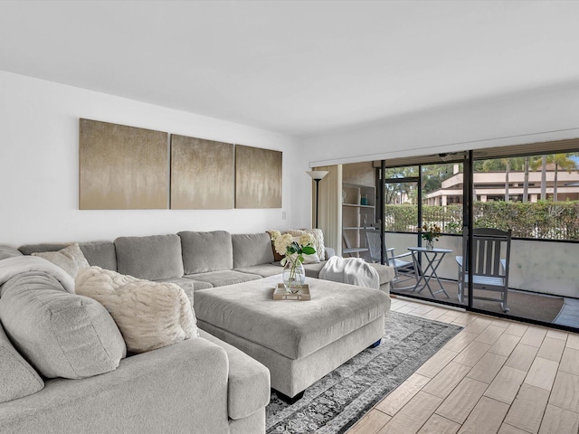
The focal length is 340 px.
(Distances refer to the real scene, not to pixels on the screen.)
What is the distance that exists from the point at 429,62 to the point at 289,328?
2363mm

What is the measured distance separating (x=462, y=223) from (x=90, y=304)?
4349mm

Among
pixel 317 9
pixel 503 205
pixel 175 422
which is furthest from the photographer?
pixel 503 205

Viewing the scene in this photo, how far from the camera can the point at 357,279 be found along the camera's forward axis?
3709mm

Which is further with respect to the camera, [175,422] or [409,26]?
[409,26]

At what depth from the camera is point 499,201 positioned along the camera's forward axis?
4.12 meters

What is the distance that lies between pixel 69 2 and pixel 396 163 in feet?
13.5

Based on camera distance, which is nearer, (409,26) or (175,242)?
(409,26)

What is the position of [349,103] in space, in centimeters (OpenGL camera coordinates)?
(69, 130, -385)

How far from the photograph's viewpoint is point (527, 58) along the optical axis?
2.68 meters

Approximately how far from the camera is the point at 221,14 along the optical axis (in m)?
2.08

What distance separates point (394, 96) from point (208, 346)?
3197 millimetres

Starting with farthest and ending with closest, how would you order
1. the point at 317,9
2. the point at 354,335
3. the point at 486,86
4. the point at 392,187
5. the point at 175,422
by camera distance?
1. the point at 392,187
2. the point at 486,86
3. the point at 354,335
4. the point at 317,9
5. the point at 175,422

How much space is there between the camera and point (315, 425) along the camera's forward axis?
1939 millimetres

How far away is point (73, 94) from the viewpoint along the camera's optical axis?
337cm

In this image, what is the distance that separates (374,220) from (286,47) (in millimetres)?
3244

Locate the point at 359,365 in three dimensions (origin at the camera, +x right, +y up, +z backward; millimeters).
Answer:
(554, -1176, -2666)

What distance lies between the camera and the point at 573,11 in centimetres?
204

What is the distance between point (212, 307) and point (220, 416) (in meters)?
1.27

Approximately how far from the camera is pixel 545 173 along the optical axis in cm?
386

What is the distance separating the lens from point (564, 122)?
11.1ft

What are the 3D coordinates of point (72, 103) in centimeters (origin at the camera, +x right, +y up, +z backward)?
(-216, 113, -336)

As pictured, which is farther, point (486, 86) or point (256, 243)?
point (256, 243)
